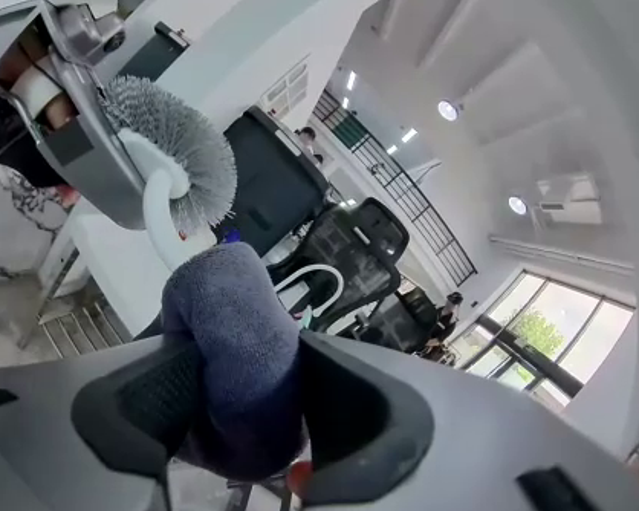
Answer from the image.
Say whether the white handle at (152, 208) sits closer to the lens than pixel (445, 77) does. yep
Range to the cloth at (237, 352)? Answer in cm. 8.4 centimetres
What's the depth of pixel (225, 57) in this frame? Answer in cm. 49.9 centimetres
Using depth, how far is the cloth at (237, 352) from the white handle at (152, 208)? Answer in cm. 8.1 centimetres
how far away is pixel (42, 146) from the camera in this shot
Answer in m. 0.045 metres
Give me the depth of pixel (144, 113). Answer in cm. 8.4 centimetres
